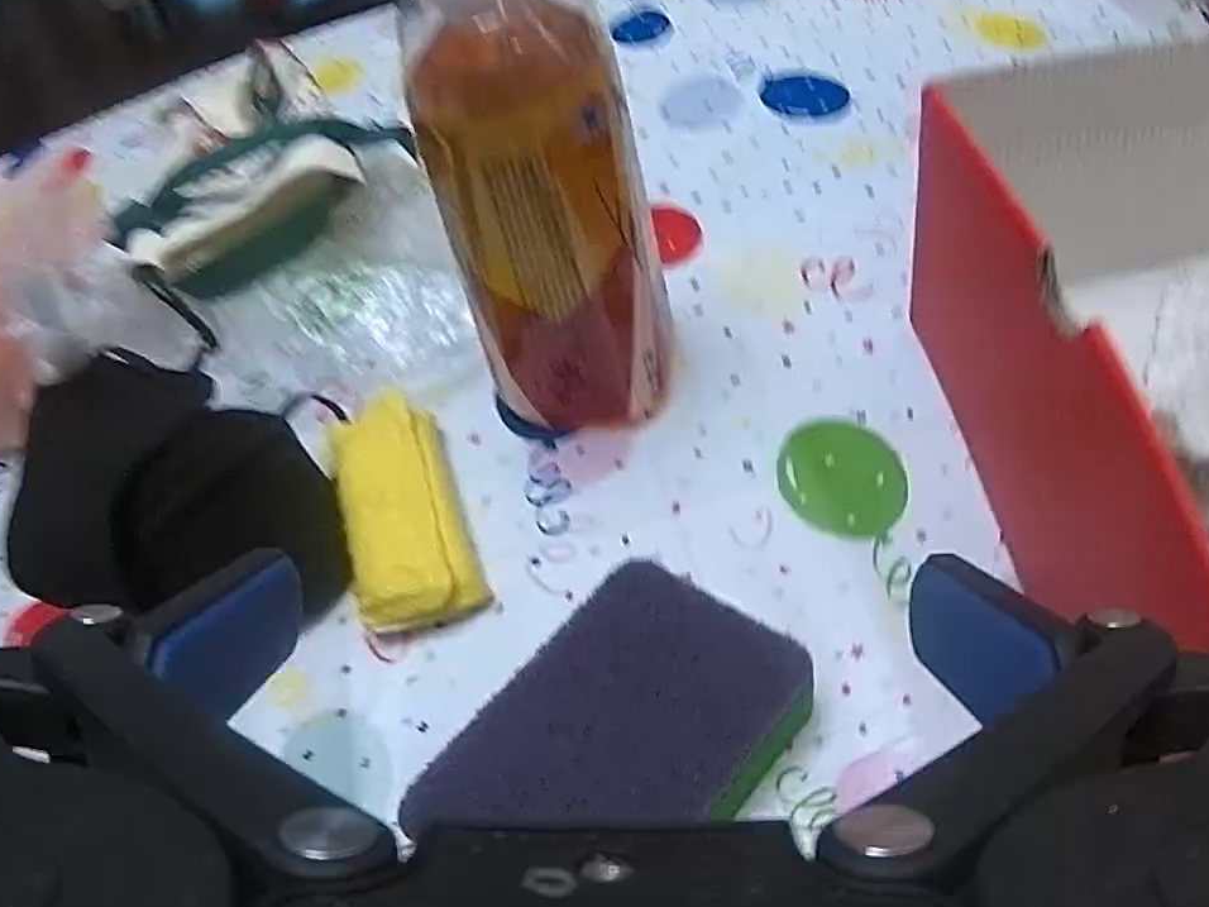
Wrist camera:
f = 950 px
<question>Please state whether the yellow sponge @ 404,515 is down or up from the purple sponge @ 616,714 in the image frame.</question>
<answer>Up.</answer>
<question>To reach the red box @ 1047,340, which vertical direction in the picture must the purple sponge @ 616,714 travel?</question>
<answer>Up.</answer>
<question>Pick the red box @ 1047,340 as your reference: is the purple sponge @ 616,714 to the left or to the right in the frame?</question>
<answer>Left.</answer>
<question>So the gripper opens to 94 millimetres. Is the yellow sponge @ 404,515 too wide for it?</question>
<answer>No.</answer>
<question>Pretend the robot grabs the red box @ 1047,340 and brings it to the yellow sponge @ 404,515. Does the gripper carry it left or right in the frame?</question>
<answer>Left.</answer>
